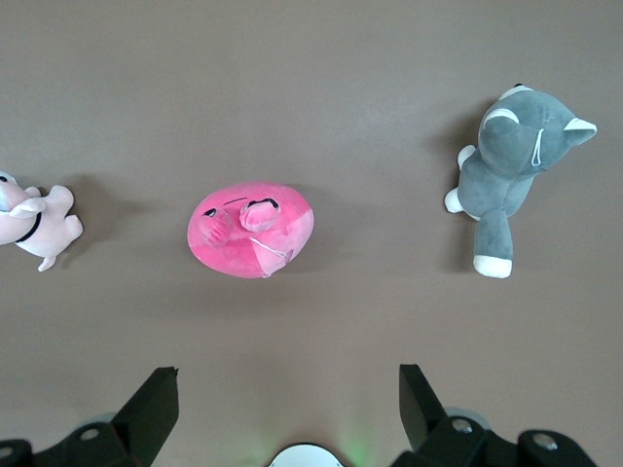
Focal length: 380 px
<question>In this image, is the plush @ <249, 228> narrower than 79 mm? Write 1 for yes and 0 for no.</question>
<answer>0</answer>
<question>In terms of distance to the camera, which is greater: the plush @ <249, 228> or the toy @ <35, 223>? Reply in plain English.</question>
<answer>I think the toy.</answer>
